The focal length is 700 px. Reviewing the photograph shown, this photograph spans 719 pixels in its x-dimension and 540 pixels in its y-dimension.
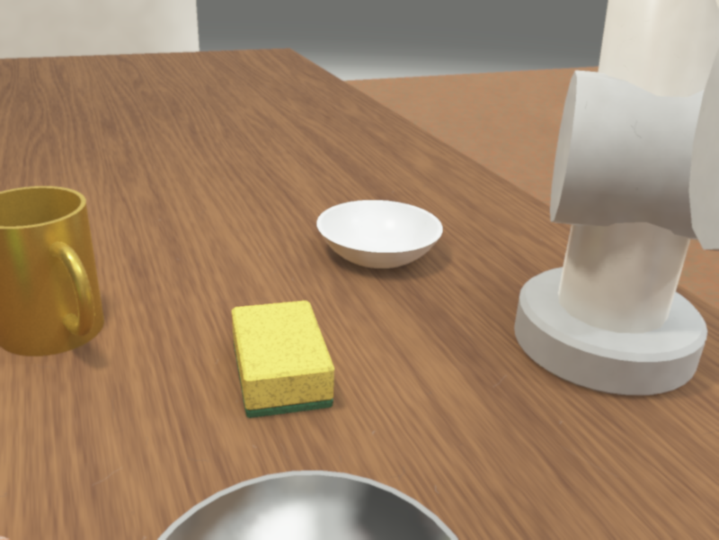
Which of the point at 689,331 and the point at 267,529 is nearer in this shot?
the point at 267,529

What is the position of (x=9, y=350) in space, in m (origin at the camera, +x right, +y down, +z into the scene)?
(-0.246, 0.056, 0.488)

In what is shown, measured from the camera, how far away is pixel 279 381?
0.43 meters

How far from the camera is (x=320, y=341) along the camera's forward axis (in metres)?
0.46

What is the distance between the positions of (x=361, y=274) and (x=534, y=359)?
0.583 feet

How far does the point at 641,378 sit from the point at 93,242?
18.97 inches

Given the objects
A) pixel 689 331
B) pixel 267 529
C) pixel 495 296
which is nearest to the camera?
pixel 267 529

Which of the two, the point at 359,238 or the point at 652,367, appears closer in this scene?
the point at 652,367

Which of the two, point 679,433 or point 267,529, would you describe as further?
point 679,433

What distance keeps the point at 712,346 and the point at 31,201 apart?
520 millimetres

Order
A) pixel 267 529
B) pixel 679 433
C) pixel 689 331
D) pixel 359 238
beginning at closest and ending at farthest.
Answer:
pixel 267 529
pixel 679 433
pixel 689 331
pixel 359 238

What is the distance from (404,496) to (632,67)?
29.1 cm

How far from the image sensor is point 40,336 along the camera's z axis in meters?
0.48

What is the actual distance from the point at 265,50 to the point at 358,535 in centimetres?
131.2

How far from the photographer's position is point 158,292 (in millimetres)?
570

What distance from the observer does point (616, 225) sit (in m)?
0.45

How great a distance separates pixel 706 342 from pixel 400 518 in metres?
0.32

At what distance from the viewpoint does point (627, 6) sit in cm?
43.7

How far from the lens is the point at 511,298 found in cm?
58.6

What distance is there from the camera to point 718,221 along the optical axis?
266 millimetres

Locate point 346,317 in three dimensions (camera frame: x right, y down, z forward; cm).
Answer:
(-1.0, 3.7, 54.9)

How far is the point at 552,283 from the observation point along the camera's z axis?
21.21 inches

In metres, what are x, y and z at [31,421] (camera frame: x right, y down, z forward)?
(-0.201, 0.093, 0.427)
